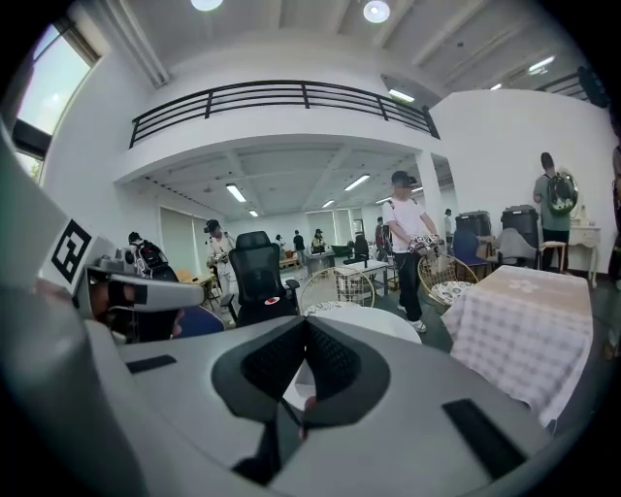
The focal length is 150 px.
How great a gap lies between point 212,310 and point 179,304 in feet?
11.112

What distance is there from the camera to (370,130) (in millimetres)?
1833

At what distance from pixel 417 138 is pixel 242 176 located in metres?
3.681

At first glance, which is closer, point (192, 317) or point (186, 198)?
point (192, 317)

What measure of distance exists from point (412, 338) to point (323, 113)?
2553 mm

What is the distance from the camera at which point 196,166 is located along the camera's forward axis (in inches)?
85.03

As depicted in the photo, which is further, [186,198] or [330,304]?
[186,198]

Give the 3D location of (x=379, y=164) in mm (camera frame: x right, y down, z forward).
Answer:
(1828, -2101, 3299)

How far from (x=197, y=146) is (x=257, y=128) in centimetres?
81.6

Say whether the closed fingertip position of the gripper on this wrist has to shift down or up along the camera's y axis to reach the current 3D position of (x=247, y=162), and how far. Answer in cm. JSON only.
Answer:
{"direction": "up", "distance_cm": 168.9}

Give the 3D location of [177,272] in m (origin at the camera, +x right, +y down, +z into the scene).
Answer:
(-3.114, 0.632, 2.725)

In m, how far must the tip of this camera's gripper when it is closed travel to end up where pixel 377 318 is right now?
0.428

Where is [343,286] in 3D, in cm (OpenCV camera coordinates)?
(49.2, 58.8, 200.4)

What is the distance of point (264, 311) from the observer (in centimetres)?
120.0

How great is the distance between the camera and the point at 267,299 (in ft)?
4.641

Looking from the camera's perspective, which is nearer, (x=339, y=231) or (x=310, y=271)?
(x=310, y=271)

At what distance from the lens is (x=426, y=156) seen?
2.121m

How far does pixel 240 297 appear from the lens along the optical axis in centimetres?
135.4

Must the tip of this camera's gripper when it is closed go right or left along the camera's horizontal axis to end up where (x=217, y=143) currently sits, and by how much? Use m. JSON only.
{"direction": "left", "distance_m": 1.152}

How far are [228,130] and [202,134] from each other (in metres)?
0.368

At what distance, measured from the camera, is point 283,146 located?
7.330 ft

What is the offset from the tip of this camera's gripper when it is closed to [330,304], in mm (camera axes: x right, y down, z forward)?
(171, 405, 979)

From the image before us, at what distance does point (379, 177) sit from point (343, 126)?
2.977 metres

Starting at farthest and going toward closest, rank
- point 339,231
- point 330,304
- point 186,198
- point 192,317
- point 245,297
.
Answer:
point 339,231
point 186,198
point 245,297
point 330,304
point 192,317

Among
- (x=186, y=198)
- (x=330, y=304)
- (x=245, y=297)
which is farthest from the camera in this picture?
(x=186, y=198)

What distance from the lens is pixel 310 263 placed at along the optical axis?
4188mm

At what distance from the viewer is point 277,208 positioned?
5199mm
